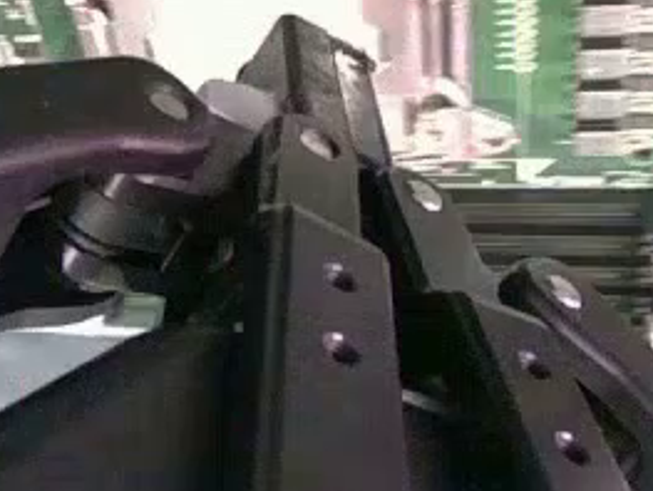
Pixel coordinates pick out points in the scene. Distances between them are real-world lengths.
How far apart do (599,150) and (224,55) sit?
91 millimetres

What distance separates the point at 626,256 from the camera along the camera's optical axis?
0.258 meters

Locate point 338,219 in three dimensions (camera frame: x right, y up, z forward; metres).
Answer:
(0.001, 0.003, 0.108)

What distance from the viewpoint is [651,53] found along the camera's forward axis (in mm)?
217

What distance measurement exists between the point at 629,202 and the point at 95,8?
0.137 m

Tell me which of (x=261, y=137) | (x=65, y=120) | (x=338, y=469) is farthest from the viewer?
(x=261, y=137)

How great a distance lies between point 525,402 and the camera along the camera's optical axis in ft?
0.301

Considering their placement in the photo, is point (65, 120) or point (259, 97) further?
point (259, 97)

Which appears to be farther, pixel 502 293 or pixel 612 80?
pixel 612 80

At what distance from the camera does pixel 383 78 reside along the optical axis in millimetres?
225

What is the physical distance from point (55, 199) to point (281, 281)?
1.20 inches

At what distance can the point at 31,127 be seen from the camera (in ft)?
0.302

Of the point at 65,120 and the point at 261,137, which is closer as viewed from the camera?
the point at 65,120

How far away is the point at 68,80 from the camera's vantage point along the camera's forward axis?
0.101 metres

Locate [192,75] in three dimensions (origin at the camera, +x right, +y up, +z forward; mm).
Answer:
(-31, 40, 225)

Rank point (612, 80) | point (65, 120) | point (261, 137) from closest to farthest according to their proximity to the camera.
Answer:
point (65, 120)
point (261, 137)
point (612, 80)

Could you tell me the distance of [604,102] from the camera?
22.7 cm

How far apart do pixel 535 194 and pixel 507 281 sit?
13.1 cm

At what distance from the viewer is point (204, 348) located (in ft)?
0.285

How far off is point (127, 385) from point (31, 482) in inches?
0.54

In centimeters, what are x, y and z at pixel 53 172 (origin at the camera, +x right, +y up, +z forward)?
(-2.7, 0.7, 9.4)

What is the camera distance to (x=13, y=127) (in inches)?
3.56

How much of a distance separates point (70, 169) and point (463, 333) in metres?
0.042
